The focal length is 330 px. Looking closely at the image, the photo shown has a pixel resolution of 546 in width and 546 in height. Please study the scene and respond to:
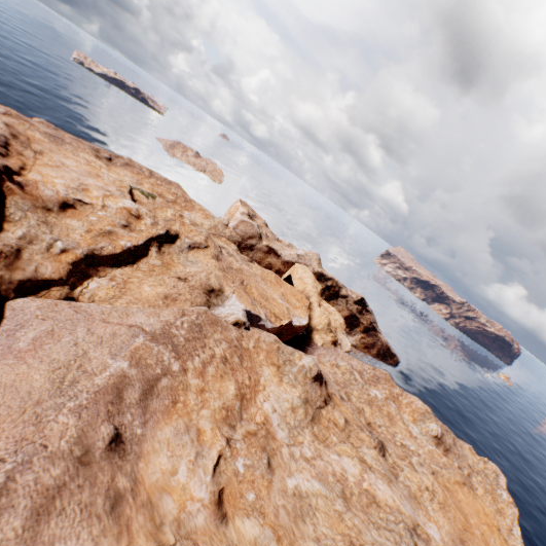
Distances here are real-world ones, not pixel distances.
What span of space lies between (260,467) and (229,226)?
49.3 m

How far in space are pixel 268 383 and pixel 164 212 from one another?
2651 centimetres

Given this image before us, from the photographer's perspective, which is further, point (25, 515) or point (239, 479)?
point (239, 479)

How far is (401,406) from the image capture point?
47.3 meters

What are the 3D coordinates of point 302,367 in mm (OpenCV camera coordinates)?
(2615, 8519, 29238)

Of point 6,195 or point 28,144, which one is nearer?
point 6,195

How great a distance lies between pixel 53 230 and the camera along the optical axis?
2756cm

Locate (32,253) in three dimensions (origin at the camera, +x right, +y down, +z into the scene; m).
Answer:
(-18.11, -1.43, 23.89)

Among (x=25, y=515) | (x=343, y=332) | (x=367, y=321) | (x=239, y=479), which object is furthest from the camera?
(x=367, y=321)

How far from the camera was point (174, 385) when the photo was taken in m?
19.6

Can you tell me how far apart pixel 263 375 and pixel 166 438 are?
11.5m

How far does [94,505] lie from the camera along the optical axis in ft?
40.1

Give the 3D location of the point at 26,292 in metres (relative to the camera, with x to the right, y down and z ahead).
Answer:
(-17.24, 1.40, 22.04)

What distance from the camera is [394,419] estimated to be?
3658 centimetres

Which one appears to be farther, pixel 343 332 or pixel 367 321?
pixel 367 321

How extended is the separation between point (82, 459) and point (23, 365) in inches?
275

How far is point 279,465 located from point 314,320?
3518 cm

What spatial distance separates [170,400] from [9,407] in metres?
7.63

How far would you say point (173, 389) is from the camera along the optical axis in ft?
63.5

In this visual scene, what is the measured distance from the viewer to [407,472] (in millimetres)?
27623

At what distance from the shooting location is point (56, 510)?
11.3 m

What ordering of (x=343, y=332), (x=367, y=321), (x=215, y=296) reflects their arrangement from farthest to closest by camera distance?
1. (x=367, y=321)
2. (x=343, y=332)
3. (x=215, y=296)

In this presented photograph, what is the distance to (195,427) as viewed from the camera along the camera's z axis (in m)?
18.8
